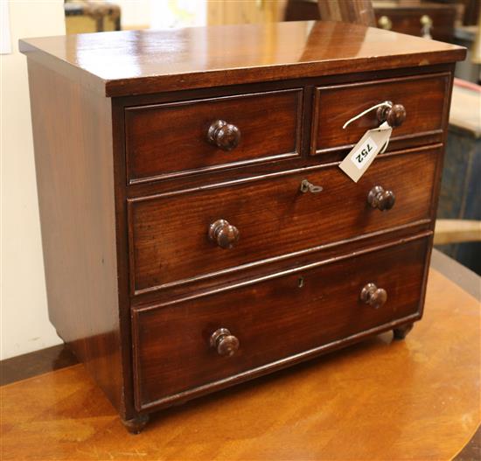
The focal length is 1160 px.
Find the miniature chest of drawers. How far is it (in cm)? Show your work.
Pixel: (230, 197)
Edges: (48, 270), (447, 113)
Size in pixels = √((447 - 48)² + (270 - 113)²) = 429 px
Physical size ≈ 45.5 cm
Depth = focal length · physical size / size in pixels = 1160 · 45.5 / 429 = 123.0 cm
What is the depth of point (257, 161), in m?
1.198
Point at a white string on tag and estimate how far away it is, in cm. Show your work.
Pixel: (366, 111)
Edges: (342, 127), (388, 101)
Size in pixels = √((388 - 342)² + (127 - 101)²) = 53 px
Physical size ≈ 5.8 cm
Depth = focal length · physical size / size in pixels = 1160 · 5.8 / 53 = 126.9 cm
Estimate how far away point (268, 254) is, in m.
1.251
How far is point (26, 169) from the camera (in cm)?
134.2
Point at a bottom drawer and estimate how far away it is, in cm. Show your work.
Pixel: (272, 319)
Edges: (135, 366), (424, 264)
Size in pixels = √((424 - 135)² + (366 - 264)²) = 306 px
Physical size ≈ 34.0 cm
Depth = focal length · physical size / size in pixels = 1160 · 34.0 / 306 = 128.9 cm
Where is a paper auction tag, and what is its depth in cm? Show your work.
Pixel: (365, 151)
Edges: (346, 174), (388, 125)
Size in pixels = √((388 - 346)² + (174 - 125)²) = 65 px
Physical size ≈ 7.1 cm
Depth = focal length · physical size / size in pixels = 1160 · 7.1 / 65 = 126.7 cm
